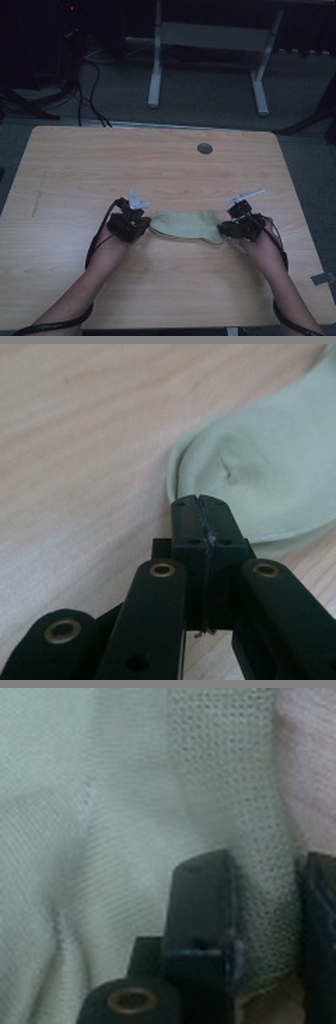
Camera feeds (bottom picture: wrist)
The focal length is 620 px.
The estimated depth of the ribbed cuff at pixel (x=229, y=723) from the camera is 0.09 m.
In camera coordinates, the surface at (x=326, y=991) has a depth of 0.08 m.
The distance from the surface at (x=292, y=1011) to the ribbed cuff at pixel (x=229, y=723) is 0.05 m.
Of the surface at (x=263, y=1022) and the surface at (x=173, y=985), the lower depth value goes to the surface at (x=173, y=985).
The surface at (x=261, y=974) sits 0.09 m from the camera.
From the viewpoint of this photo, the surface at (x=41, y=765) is 0.11 m away.
